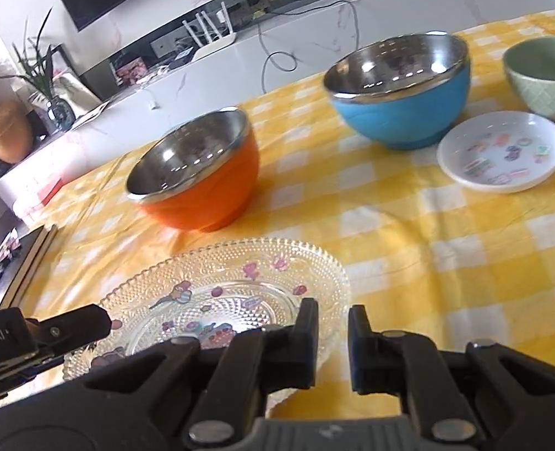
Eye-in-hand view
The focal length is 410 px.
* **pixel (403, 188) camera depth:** 287 mm
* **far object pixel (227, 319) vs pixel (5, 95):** pixel (5, 95)
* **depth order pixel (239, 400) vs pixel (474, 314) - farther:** pixel (474, 314)
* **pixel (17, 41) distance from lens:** 1633 mm
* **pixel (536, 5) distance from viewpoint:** 1158 mm
